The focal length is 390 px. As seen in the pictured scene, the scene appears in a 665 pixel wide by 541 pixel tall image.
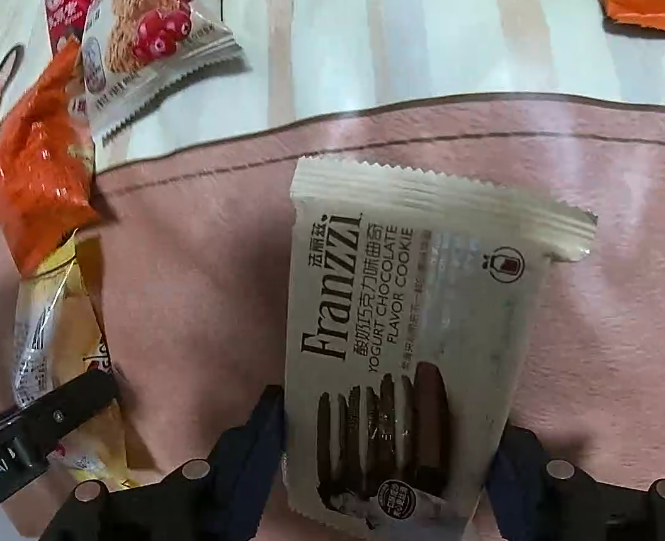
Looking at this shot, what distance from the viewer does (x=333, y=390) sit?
0.089 meters

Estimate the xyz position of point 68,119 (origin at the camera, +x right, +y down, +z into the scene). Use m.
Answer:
(-0.108, -0.062, 0.122)

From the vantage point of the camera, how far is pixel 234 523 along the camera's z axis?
0.207 ft

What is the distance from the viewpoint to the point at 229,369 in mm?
122

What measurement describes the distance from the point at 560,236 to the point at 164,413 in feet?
0.479

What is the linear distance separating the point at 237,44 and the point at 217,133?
0.028 m

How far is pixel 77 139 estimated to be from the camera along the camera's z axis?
0.410 feet

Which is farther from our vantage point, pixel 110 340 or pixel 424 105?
pixel 110 340

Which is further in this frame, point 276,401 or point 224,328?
point 224,328

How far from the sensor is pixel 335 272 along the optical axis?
8.4 cm

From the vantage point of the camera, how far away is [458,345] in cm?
7.5

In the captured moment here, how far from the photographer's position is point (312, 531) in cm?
12.3

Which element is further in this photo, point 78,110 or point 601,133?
point 78,110

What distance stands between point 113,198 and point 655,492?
7.18 inches

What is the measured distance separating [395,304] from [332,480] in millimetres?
51

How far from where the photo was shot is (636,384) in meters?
0.074

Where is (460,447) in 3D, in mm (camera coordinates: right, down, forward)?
(28, 40, 78)
